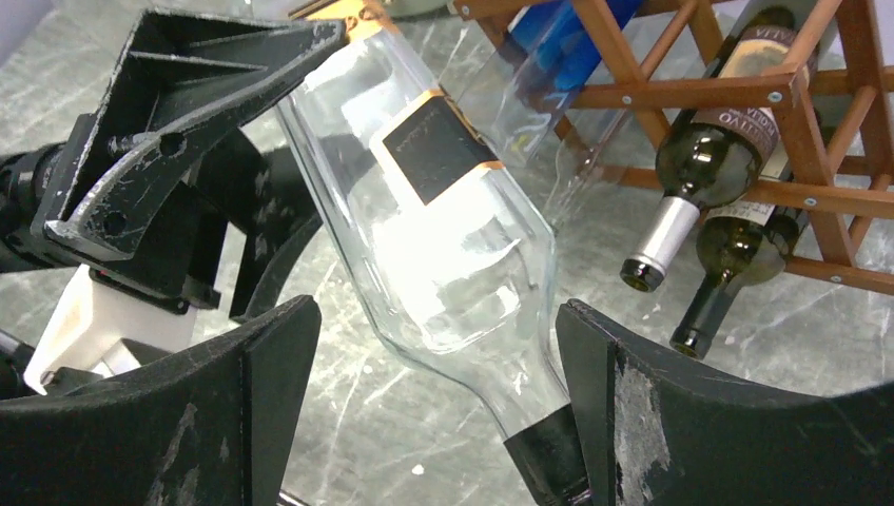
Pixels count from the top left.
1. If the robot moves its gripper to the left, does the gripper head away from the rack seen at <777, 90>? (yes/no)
yes
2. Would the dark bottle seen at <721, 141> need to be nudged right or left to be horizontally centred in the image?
left
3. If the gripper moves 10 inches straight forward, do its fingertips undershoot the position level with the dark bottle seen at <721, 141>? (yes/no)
no
